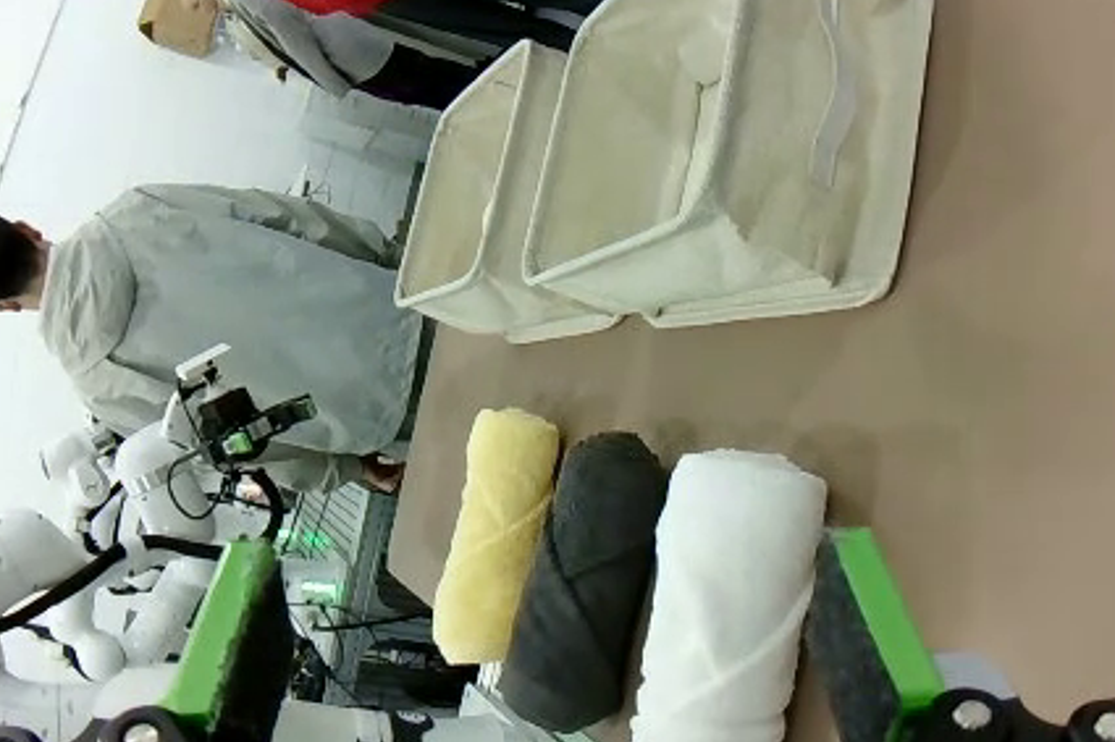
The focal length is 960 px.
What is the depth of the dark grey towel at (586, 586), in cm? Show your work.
True size ≈ 21.2 cm
Endpoints: (551, 730), (625, 434)
Apparent size = √((625 − 551)² + (730 − 434)²) = 305 px
Depth = focal length × true size ÷ apparent size = 960 × 21.2 ÷ 305 = 66.7 cm
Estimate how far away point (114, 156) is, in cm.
452.2
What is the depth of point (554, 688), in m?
0.609
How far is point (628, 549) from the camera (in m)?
0.617
